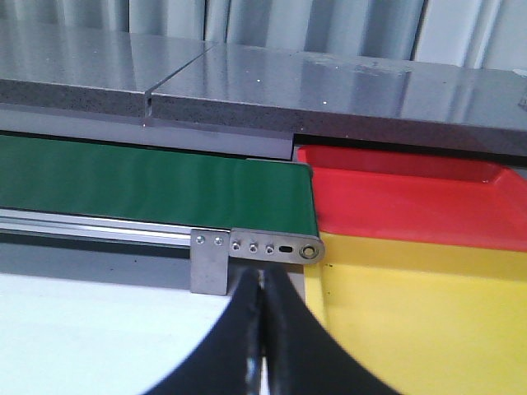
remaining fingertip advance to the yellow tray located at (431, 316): 202 millimeters
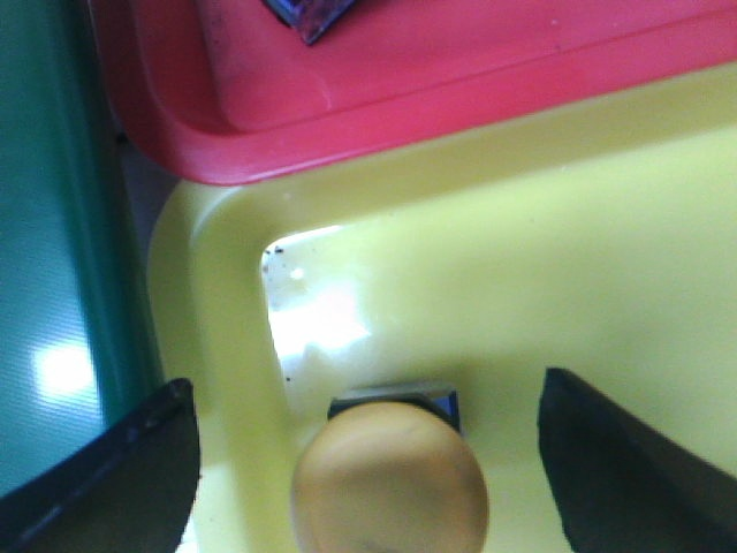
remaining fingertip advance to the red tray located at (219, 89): 106 millimeters
